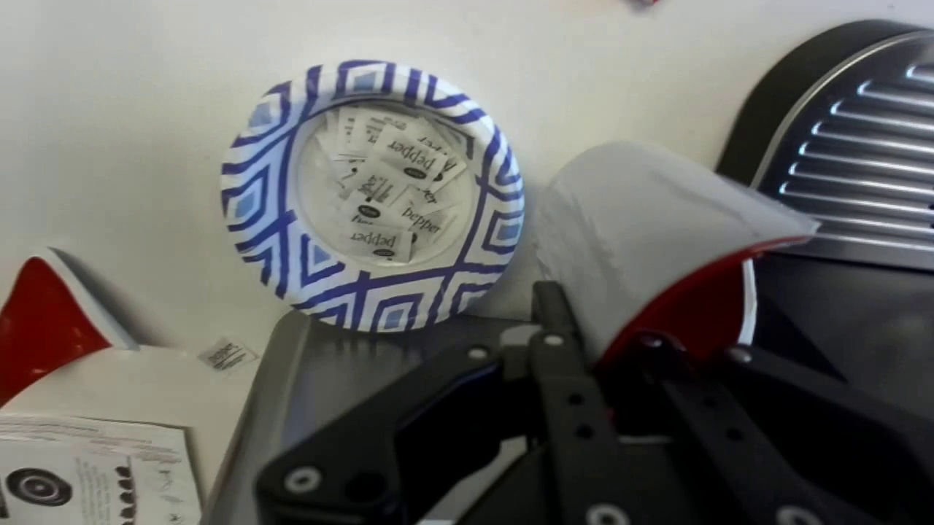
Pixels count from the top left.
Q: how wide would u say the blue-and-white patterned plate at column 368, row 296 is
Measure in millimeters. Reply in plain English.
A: That'd be about 147 mm.
